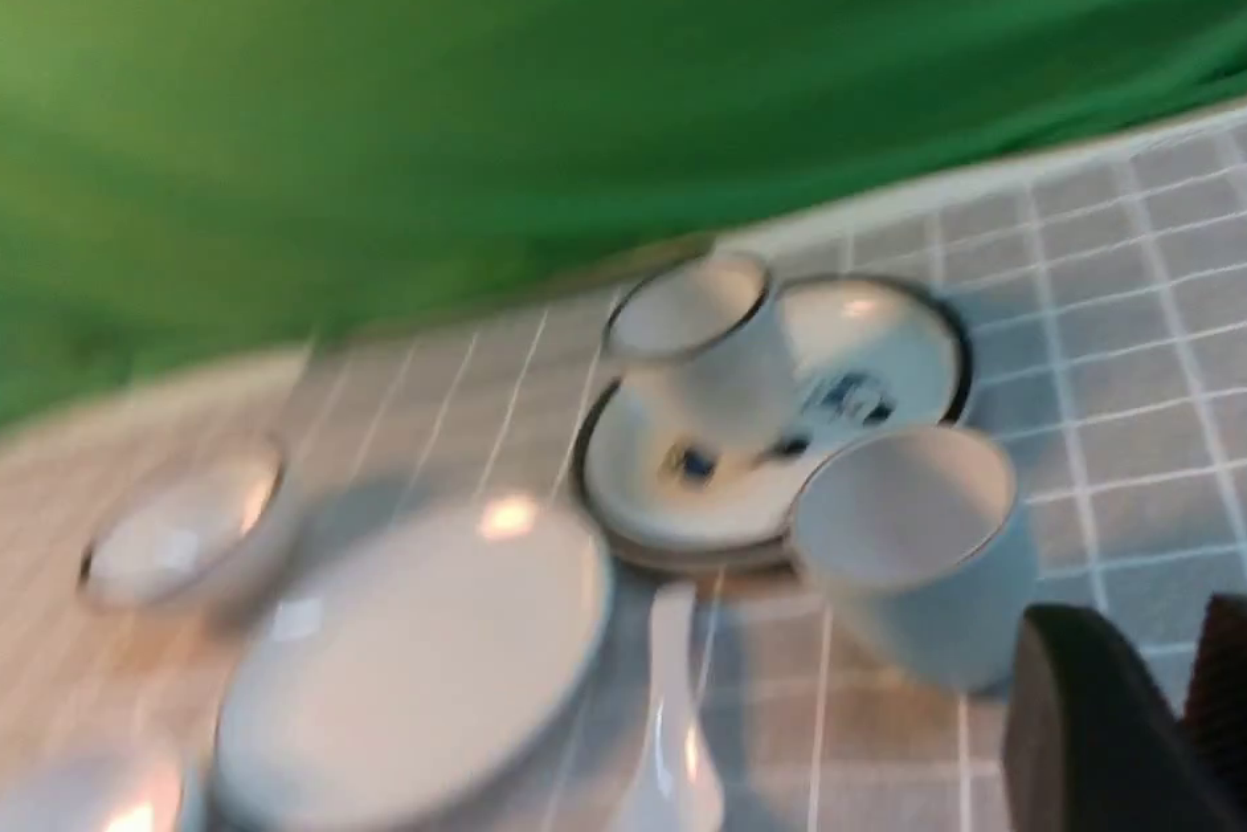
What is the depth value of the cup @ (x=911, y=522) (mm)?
Approx. 404 mm.
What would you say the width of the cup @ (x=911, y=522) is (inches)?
Approx. 3.2 in.
